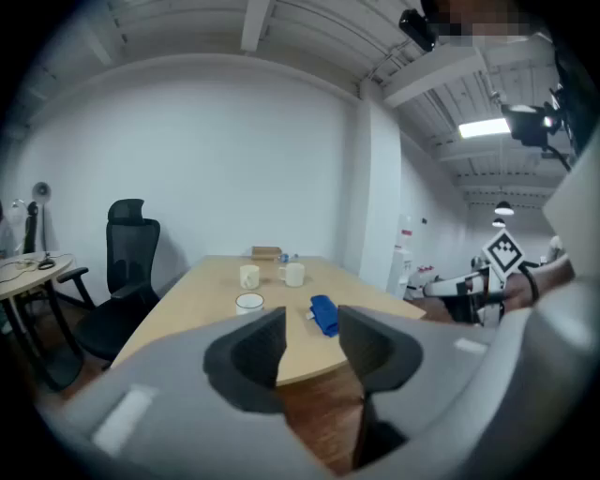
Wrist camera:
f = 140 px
Measured from the camera, the point at (386, 167) is 1210 millimeters away.
Between the point at (194, 134) and the point at (365, 348), the lens is nearest to the point at (365, 348).
The distance of the point at (249, 226) from the point at (386, 167) is about 1407 millimeters.
The estimated depth of the point at (297, 193) from the camera is 1163 millimeters.
Seen from the camera, the point at (249, 226) lies at a depth of 1064 millimeters.
The camera sees the point at (403, 224) at a depth of 1550 millimeters.
The camera sees the point at (318, 228) at a depth of 1277 millimeters.
The 3D distance between the point at (318, 228) and the point at (403, 224) comes to 1149 millimeters.
